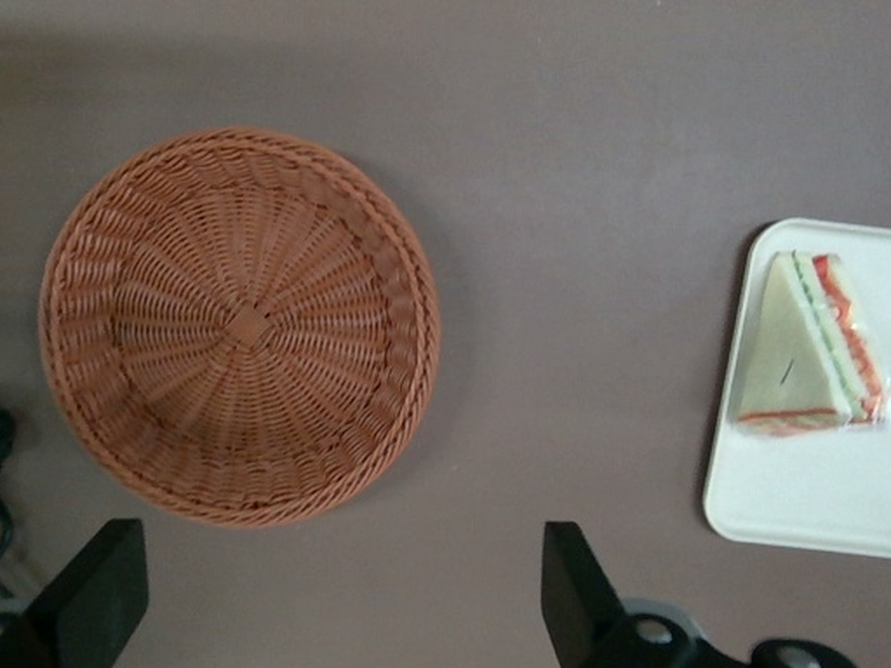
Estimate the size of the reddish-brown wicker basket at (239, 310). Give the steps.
Real span ≈ 29.0 cm
Edge pixels: (130, 160), (353, 494)
Apparent span = sqrt((353 - 130)^2 + (494 - 160)^2) = 402 px
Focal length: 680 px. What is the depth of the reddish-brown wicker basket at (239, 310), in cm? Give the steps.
Distance = focal length * real span / apparent span = 680 * 29.0 / 402 = 49.1 cm
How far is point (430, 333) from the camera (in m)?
0.488
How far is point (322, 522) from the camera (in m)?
0.564
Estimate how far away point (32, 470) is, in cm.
56.0
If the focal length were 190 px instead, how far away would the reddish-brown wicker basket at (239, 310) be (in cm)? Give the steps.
Distance = focal length * real span / apparent span = 190 * 29.0 / 402 = 13.7 cm
